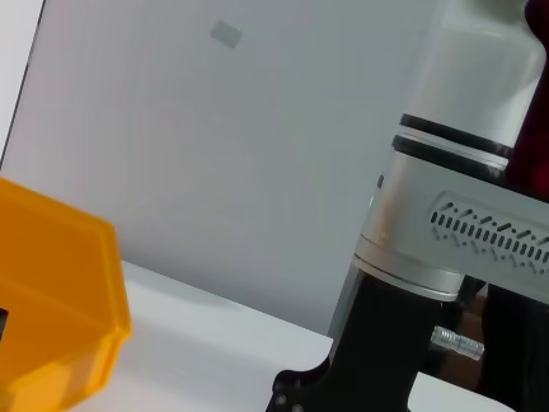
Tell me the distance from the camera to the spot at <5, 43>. about 768 mm
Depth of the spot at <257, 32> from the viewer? about 797 mm
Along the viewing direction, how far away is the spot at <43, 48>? about 821 mm
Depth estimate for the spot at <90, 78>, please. about 822 mm
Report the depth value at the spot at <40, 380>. about 392 mm
